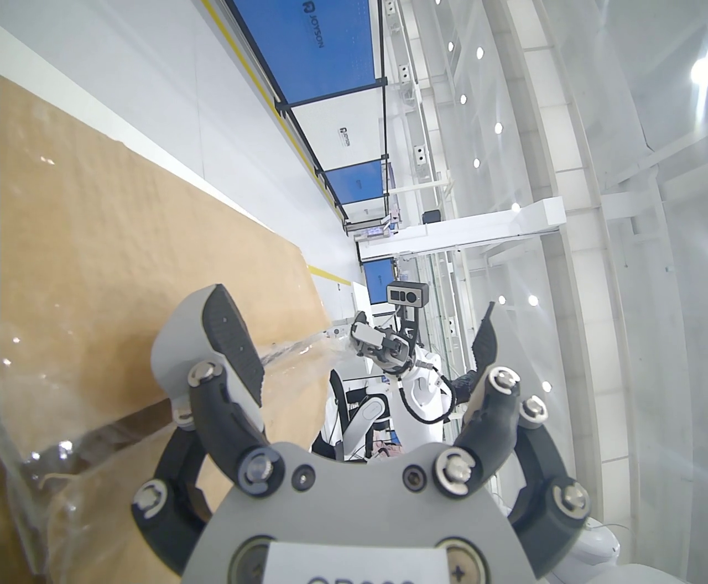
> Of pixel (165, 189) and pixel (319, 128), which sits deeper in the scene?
pixel (319, 128)
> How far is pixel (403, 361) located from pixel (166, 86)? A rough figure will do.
about 1630 millimetres
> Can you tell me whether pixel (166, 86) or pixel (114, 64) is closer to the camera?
pixel (114, 64)
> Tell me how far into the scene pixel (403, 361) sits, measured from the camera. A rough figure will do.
about 398 millimetres
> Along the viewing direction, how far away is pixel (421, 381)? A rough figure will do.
about 460 millimetres
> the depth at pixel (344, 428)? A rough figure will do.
about 2055 millimetres
